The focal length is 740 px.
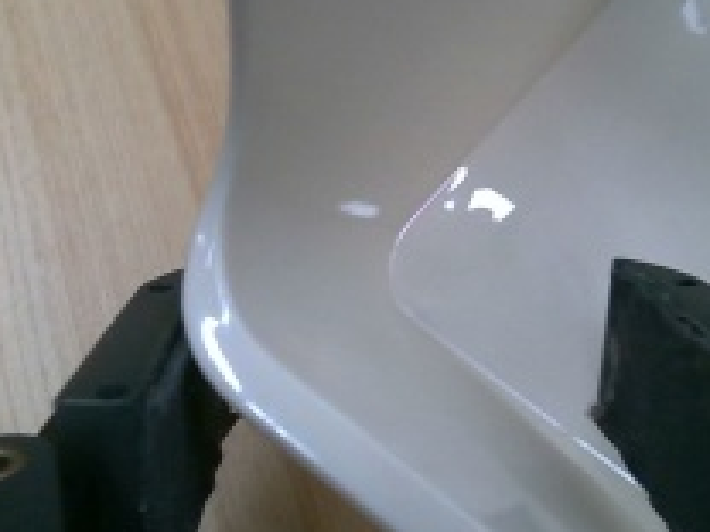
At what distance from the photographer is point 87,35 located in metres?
0.17

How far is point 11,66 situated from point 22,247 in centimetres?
4.6

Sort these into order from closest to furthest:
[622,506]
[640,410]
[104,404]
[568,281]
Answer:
[104,404] → [640,410] → [622,506] → [568,281]

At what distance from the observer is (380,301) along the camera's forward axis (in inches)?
5.25

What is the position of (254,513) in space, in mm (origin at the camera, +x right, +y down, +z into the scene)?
(-17, 43, 128)

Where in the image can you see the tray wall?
[349,110]

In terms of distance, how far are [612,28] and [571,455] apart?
10.6 centimetres

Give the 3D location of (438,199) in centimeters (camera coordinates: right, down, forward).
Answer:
(1.7, -1.4, 15.5)

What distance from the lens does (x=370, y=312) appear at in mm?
126

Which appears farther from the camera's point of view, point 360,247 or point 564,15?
point 564,15

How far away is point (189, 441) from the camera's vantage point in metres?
0.08

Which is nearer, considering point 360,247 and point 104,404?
point 104,404

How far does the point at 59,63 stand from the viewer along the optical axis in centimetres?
16.4

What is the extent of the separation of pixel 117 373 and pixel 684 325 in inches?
2.37

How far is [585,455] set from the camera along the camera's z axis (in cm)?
12.5

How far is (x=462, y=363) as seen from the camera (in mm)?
132

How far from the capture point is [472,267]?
5.77 inches

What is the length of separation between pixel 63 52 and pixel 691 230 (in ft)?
0.47
